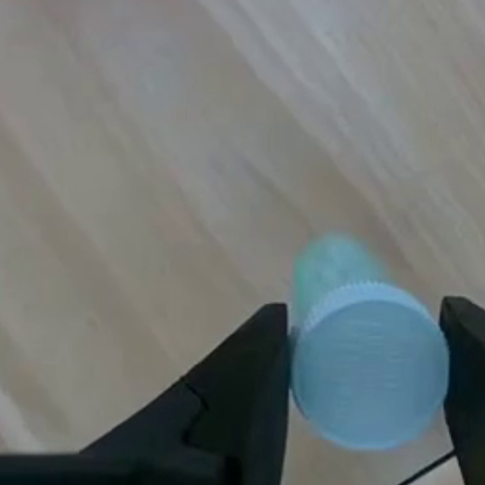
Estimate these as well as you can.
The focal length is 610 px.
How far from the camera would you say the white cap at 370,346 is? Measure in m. 0.093
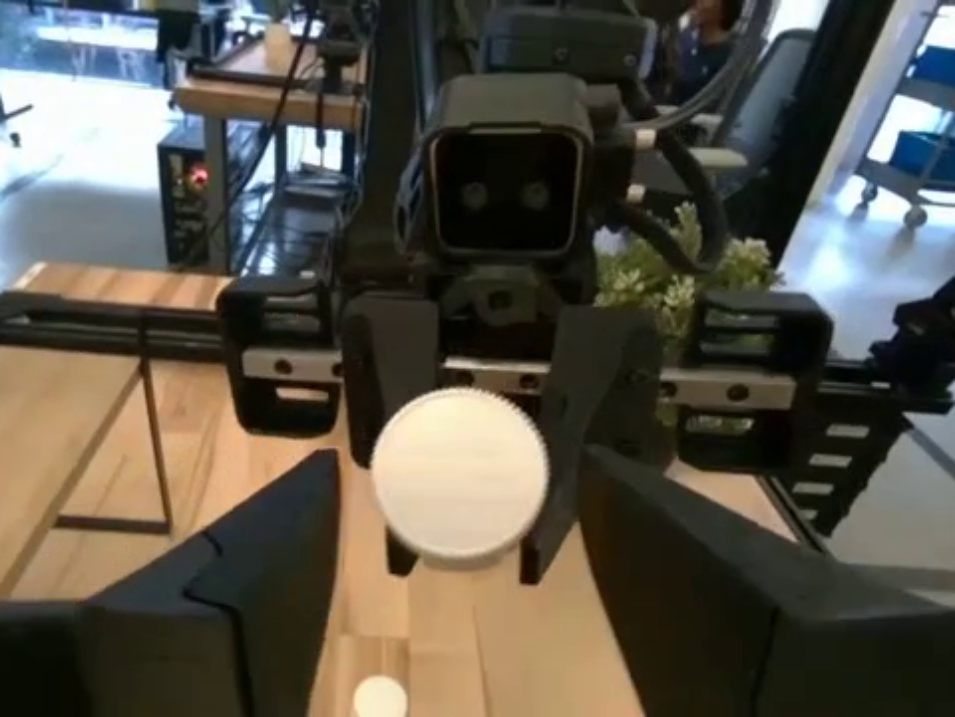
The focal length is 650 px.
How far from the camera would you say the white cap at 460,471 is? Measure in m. 0.097
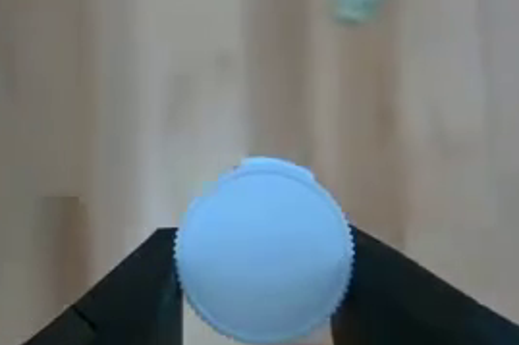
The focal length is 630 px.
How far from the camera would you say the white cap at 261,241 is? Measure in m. 0.094
